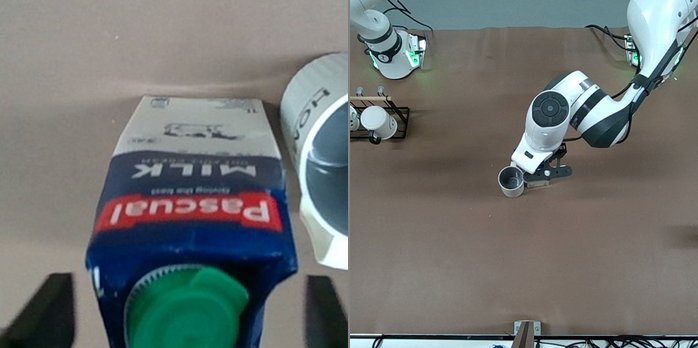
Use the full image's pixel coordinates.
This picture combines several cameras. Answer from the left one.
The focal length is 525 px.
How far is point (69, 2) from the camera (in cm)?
30.5
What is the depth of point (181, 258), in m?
0.150
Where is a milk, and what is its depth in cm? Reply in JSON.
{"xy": [191, 221], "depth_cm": 16.0}
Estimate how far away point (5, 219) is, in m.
0.343
